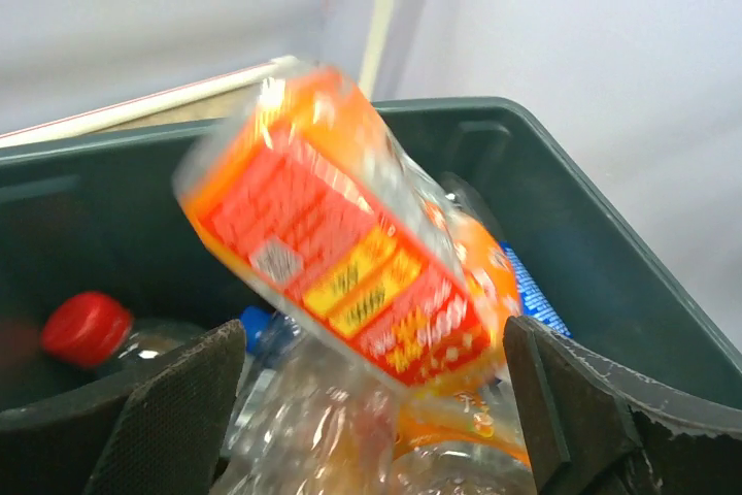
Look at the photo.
The bottle at x=95, y=337 is located 156mm from the end effector's fingertips.
The fingertips would draw level with the bin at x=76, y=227 after a forward move of 64mm.
The side offset from the fingertips to the bin works out to 146mm to the left.
